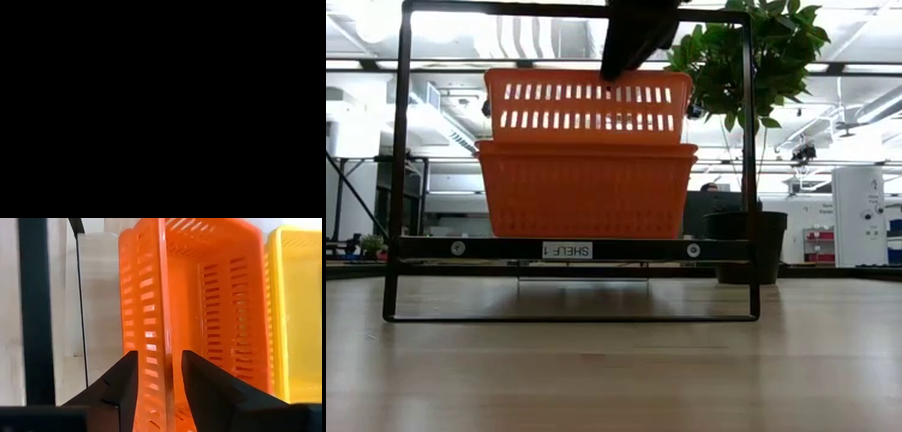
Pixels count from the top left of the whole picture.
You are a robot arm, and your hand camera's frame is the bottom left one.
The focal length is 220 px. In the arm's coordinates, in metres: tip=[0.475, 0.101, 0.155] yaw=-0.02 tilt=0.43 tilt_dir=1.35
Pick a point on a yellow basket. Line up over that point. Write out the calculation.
Yellow basket: at (315, 307)
Spot straight below the gripper: (164, 362)
Error right in the picture ≈ 0.203 m
Error up in the picture ≈ 0.049 m
Picture right, in the arm's axes = (cos(yaw), sin(yaw)) = (cos(-0.02), sin(-0.02)) = (1.000, -0.020)
Picture up, in the arm's axes = (-sin(yaw), cos(yaw)) = (0.020, 1.000)
Move = error right × picture right + error up × picture up = 0.203 × (1.000, -0.020) + 0.049 × (0.020, 1.000) = (0.204, 0.045) m
New position = tip + move = (0.475, 0.101) + (0.204, 0.045) = (0.679, 0.146) m
Length of the move = √(0.204² + 0.045²) = 0.209 m
Lined up already (within 0.02 m)? 0.209 ≥ 0.02, so no
